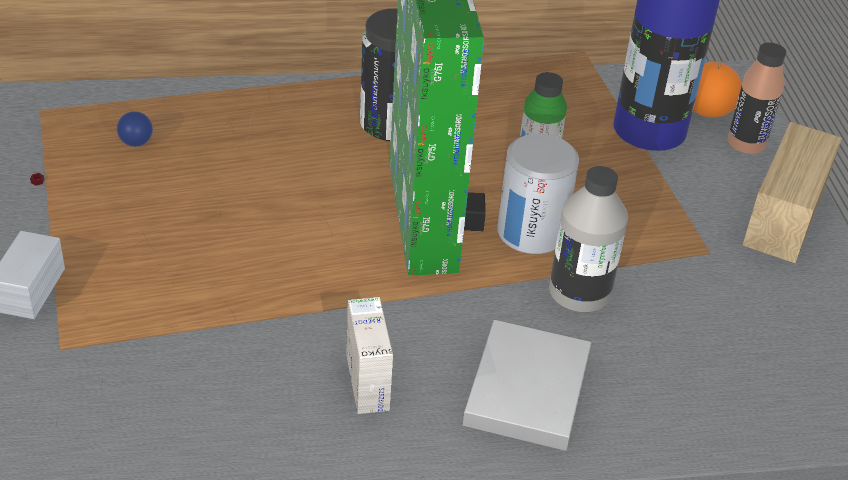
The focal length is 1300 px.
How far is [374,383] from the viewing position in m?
1.171

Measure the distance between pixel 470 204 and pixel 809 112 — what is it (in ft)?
5.084

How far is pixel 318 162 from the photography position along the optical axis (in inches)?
57.59

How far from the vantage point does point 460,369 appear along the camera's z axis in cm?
124.5

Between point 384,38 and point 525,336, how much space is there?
375 mm

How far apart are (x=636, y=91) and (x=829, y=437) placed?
0.463m

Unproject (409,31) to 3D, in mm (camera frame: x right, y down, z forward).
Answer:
(-14, -199, 1240)

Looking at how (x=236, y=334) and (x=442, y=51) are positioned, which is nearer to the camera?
(x=442, y=51)

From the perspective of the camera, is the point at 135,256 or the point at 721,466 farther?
the point at 135,256

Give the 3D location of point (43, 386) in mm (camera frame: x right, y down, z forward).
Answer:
(-352, 135, 1199)

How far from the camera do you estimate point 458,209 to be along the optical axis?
4.201ft

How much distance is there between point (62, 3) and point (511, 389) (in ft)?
3.078

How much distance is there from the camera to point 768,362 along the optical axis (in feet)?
4.184

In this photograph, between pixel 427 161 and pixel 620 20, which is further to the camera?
pixel 620 20

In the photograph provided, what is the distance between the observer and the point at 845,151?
262.1cm

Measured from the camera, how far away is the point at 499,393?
1.198 meters

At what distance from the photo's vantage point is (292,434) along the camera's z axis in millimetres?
1174
